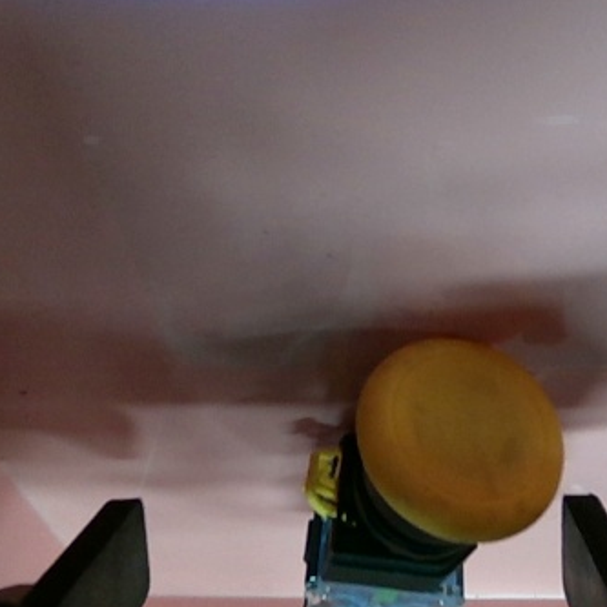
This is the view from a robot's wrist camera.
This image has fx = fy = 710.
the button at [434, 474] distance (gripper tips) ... 51 millimetres.
